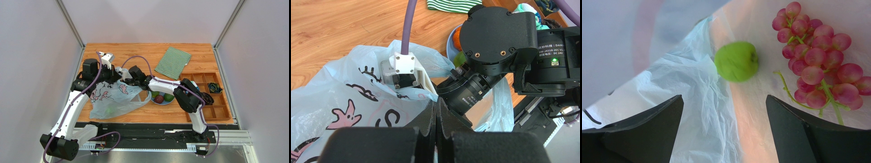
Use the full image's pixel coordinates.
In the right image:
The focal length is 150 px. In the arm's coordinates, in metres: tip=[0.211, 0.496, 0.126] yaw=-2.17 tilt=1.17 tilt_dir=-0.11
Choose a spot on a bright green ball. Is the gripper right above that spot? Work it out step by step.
Bright green ball: pixel (736, 61)
Going straight down, the gripper lands at: (776, 94)
Gap right in the image ≈ -0.042 m
Gap up in the image ≈ 0.053 m
Image right, in the arm's axes = (cos(yaw), sin(yaw)) = (cos(-2.17), sin(-2.17)) = (-0.564, -0.826)
Image up, in the arm's axes = (-sin(yaw), cos(yaw)) = (0.826, -0.564)
Move = gap right · image right + gap up · image up = -0.042 · (-0.564, -0.826) + 0.053 · (0.826, -0.564) = (0.067, 0.005) m
Target = tip + move = (0.211, 0.496) + (0.067, 0.005) = (0.278, 0.501) m
Length of the move = √(0.067² + 0.005²) = 0.067 m
Lined up (within 0.02 m)? 0.067 ≥ 0.02, so no
